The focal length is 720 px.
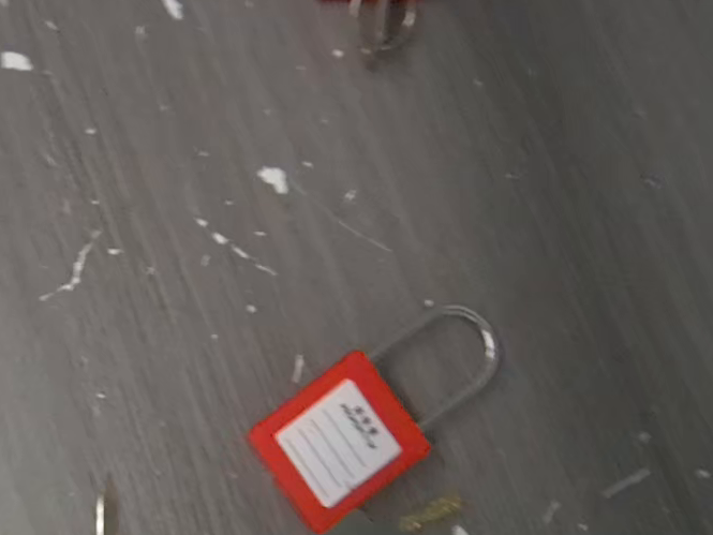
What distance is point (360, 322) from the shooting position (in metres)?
0.271

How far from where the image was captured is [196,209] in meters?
0.265

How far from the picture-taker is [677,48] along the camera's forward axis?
1.055 feet

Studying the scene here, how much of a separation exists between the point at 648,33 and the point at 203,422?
0.205 meters

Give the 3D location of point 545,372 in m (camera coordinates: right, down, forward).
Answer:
(0.060, 0.036, 0.283)

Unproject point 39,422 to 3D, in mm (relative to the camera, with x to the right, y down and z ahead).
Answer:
(-109, 50, 233)

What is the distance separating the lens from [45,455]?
231 mm

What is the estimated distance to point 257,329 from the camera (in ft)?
0.855

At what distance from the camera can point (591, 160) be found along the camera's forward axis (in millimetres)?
305

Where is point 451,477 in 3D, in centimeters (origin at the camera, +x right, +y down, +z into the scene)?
(3.1, 6.9, 26.6)

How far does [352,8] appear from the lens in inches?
11.61

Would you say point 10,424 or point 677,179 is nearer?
point 10,424

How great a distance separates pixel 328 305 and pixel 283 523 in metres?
0.074

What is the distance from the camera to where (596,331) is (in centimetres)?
29.1

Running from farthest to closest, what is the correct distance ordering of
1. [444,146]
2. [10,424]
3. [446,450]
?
[444,146] > [446,450] > [10,424]

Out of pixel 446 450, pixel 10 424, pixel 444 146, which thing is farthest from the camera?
pixel 444 146

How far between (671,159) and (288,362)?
0.149 metres

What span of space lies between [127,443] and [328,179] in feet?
0.377

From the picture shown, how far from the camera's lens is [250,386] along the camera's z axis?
25.5cm

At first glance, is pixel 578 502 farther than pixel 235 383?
Yes

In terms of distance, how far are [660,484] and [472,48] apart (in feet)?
0.512

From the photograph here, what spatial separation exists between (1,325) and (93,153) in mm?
69
